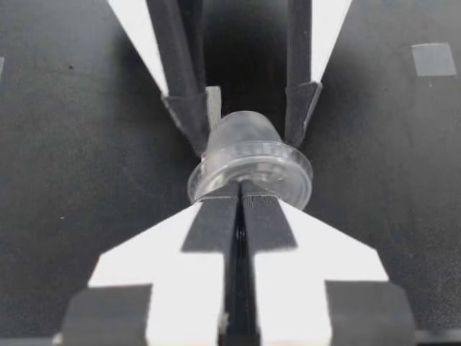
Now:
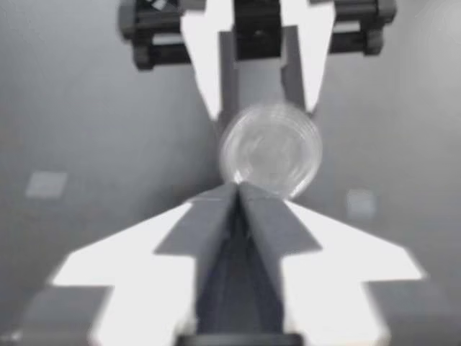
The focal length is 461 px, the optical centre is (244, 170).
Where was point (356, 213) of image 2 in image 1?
[426, 79]
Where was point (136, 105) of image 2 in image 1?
out of view
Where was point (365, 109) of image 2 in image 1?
out of view
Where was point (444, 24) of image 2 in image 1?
out of view
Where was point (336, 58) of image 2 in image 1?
out of view
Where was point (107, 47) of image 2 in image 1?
out of view
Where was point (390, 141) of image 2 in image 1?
out of view
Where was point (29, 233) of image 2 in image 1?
out of view
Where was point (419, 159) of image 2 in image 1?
out of view
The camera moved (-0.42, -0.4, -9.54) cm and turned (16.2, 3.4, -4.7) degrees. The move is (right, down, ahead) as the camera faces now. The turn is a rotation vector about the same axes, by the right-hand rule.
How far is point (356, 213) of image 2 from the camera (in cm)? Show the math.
Same point in image 1: (426, 79)
Lens distortion: small
With the camera's turn undone = (426, 79) rotated by (-16.2, -3.4, 4.7) degrees = (395, 225)
Disparity in x = 395 − 356 = 39 px
Pixels from centre = 395 − 244 = 151 px
Depth = (focal length × move right − pixels from centre × move ahead) ÷ disparity = (461 × (-0.42) − 151 × (-9.54)) ÷ 39 = (-193.62 − (-1440.54)) ÷ 39 = 1246.92 ÷ 39 = 32.0 cm
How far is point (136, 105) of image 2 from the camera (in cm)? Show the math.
Same point in image 1: out of view, so can't triangulate
Depth ≈ 35.7 cm
